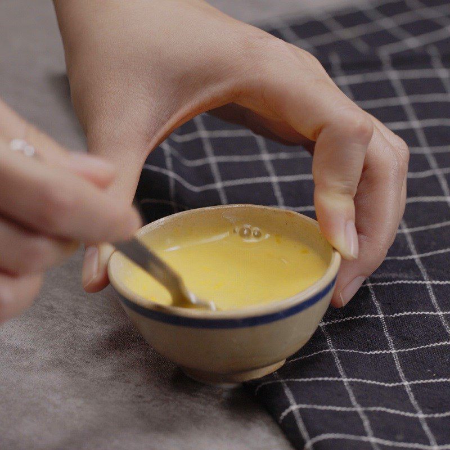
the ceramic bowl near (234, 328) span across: 0.076 m
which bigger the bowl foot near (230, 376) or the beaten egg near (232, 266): the beaten egg
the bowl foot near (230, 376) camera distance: 0.386 m
